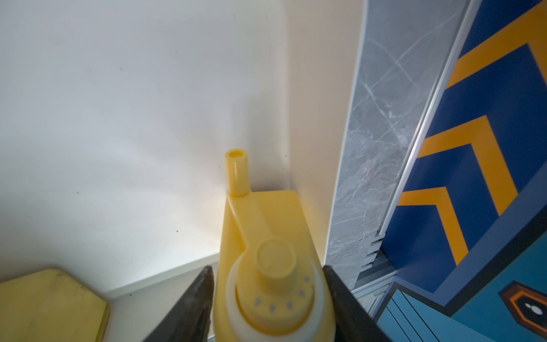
For this photo, is point (355, 287) or point (273, 89) closer to the camera?
Point (273, 89).

Give me the range from the camera to point (400, 50).
Around 11.5 cm.

Next: point (403, 159) or point (207, 274), which is closer to the camera?
Point (207, 274).

Tell me whether point (481, 317) is closer to the camera than point (227, 145).
No.

distance from point (207, 274) to point (273, 89)?
Around 8.9 cm.

